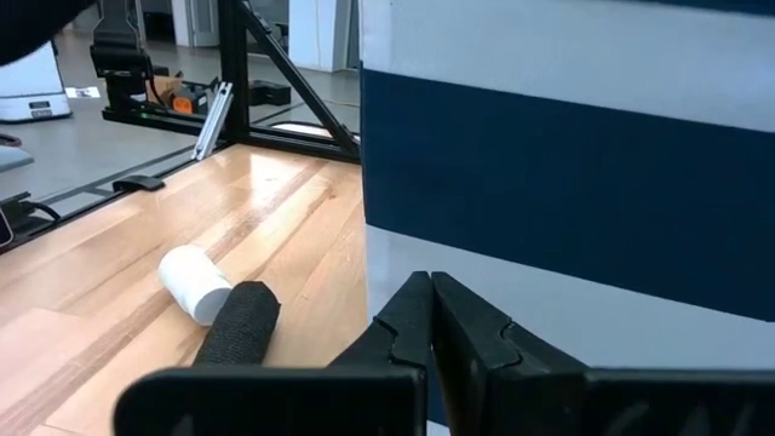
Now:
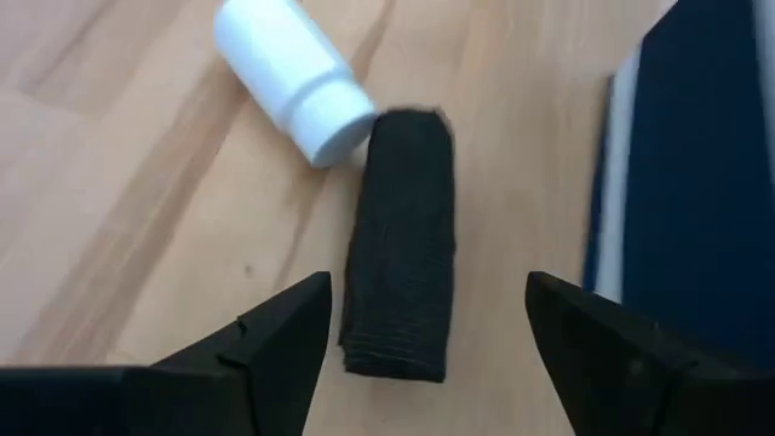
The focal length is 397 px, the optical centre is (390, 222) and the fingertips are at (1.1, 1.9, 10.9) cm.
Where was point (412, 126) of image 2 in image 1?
[245, 288]
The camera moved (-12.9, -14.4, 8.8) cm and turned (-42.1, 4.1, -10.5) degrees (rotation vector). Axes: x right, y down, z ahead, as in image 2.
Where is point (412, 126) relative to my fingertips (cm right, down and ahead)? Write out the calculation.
Same point in image 1: (245, 288)
Lens distortion: small
Without the rotation = (245, 288) rotated by (42.1, -4.1, 10.5) degrees = (197, -76)
Shift in x = 197 - 412 = -215 px
Pixels from centre = 197 - 390 = -193 px
Depth = (focal length * move right - pixels from centre * move ahead) / shift = (397 * (-12.9) - (-193) * 8.8) / (-215) = (-5121.3 - (-1698.4)) / (-215) = -3422.9 / (-215) = 15.9 cm
Right of the camera = (x - centre x) * depth / focal length = (412 - 390) * 15.9 / 397 = 0.9 cm
Down from the camera = (y - centre y) * depth / focal length = (126 - 222) * 15.9 / 397 = -3.8 cm
Offset = (right, down, depth) - fingertips = (0.9, -3.8, 15.9) - (1.1, 1.9, 10.9) = (-0.2, -5.7, 5.0) cm
Is that point where the fingertips would close? no
